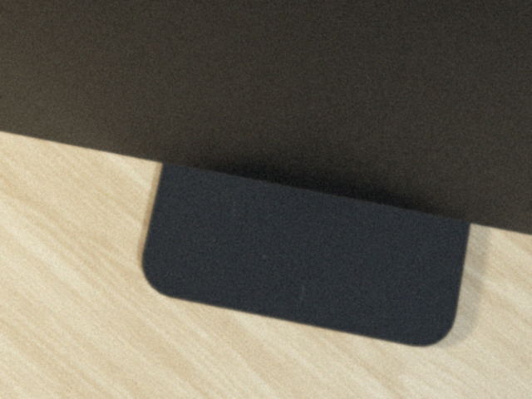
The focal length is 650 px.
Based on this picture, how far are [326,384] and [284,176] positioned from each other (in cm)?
17.4

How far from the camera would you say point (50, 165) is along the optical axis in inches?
18.33

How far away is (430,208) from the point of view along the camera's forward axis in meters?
0.355

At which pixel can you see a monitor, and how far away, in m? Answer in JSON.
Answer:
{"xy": [298, 125], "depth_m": 0.230}

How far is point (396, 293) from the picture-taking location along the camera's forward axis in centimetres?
44.4

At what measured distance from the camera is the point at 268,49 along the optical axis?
16.1cm

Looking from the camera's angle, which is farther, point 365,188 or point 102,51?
point 365,188

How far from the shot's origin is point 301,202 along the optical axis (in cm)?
45.2

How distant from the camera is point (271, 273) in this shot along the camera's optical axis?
0.445 m

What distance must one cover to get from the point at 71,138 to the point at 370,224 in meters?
0.208

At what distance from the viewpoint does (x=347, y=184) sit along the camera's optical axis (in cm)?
33.1

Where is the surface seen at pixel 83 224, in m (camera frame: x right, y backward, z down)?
(-0.129, -0.460, 0.018)

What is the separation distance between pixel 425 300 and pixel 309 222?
0.095 metres

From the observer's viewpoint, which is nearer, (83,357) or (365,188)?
(365,188)

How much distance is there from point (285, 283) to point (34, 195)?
0.622 feet

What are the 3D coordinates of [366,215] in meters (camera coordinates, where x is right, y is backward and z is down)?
(0.070, -0.450, 0.011)

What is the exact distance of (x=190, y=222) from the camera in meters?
0.450

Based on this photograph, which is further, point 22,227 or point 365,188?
point 22,227
